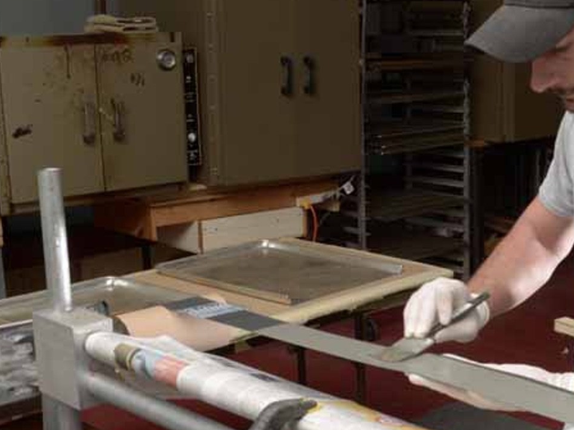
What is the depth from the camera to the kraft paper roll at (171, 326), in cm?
119.2
